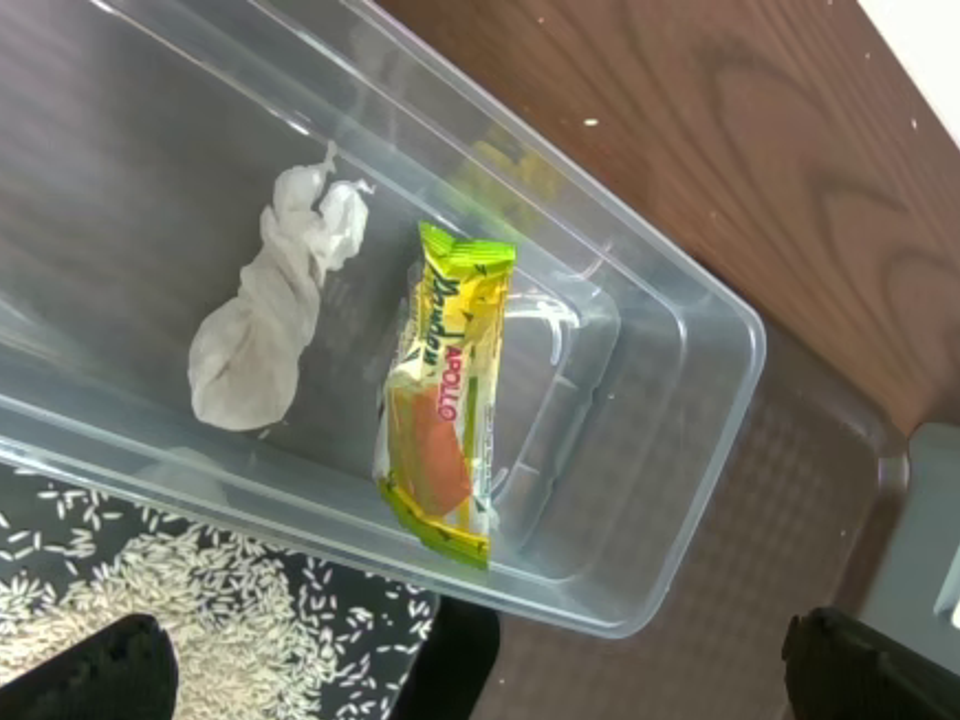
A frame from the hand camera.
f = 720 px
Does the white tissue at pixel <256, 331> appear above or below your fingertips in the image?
Above.
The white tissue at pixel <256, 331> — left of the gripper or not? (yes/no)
Yes.
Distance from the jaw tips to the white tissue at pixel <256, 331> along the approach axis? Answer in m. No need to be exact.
0.16
